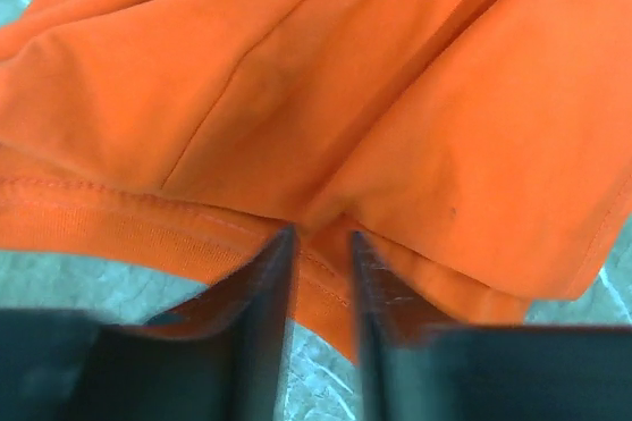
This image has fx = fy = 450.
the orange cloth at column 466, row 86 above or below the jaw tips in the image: Above
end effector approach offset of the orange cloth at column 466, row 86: 4.1 centimetres
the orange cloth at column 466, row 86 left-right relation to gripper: Right
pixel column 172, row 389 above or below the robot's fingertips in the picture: Below
